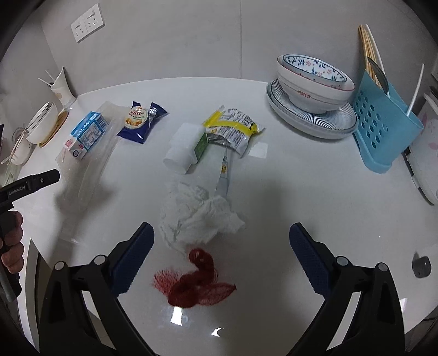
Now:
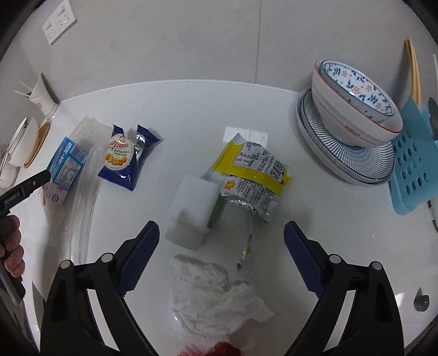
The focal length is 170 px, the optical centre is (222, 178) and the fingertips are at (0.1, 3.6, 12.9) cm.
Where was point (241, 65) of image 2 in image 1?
[229, 65]
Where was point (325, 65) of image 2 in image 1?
[288, 58]
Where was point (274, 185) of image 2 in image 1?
[244, 129]
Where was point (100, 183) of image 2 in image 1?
[118, 141]
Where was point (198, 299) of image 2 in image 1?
[181, 209]
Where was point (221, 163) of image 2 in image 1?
[209, 122]
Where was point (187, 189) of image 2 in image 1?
[183, 128]
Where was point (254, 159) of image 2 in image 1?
[232, 116]
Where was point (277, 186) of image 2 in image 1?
[247, 130]
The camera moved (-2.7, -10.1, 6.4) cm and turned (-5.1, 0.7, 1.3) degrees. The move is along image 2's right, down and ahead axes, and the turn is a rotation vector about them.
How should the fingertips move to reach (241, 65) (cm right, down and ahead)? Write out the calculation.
Match in image 1: (229, 65)
Lens distortion: too large to triangulate
Estimated depth ≈ 25.1 cm
Right of the camera ≈ 3.4 cm
Down from the camera ≈ -20.0 cm
From the fingertips = (right, down, depth) - fingertips = (3.4, -20.0, 25.1) - (0.1, 3.6, 12.9) = (3.3, -23.6, 12.2) cm
Would the fingertips close on that exact spot? no
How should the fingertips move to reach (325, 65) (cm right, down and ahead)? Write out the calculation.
Match in image 1: (288, 58)
Lens distortion: too large to triangulate
Estimated depth ≈ 17.3 cm
Right of the camera ≈ 15.0 cm
Down from the camera ≈ -16.5 cm
From the fingertips = (right, down, depth) - fingertips = (15.0, -16.5, 17.3) - (0.1, 3.6, 12.9) = (14.9, -20.1, 4.4) cm
Would the fingertips close on that exact spot? no
